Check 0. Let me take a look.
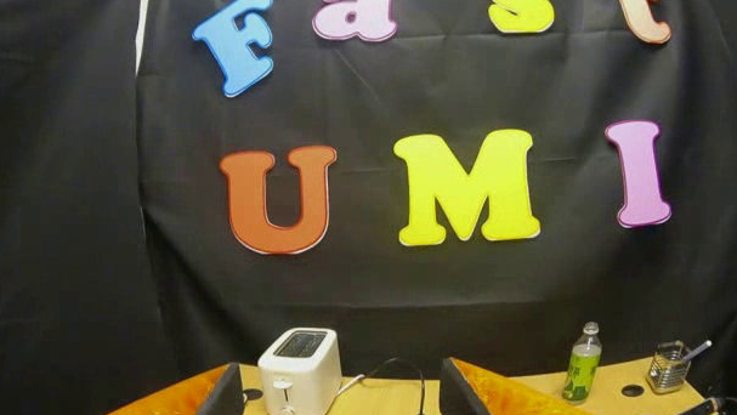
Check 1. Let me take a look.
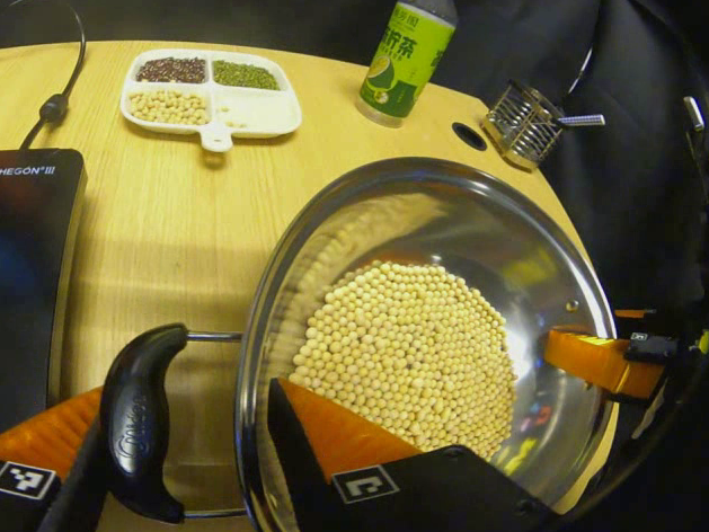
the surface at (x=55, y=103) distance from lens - 175 millimeters.
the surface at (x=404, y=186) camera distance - 200 millimeters.
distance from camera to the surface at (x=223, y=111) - 252 millimeters.
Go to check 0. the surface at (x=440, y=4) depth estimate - 872 millimeters.
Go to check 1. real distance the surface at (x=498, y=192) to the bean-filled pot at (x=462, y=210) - 30 millimeters.
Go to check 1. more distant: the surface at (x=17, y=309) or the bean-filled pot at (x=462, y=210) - The bean-filled pot at (x=462, y=210).
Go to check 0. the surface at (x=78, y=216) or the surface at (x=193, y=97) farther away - The surface at (x=193, y=97).
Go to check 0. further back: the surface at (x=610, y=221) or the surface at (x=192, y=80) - The surface at (x=192, y=80).
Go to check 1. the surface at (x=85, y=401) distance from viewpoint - 92 millimeters.
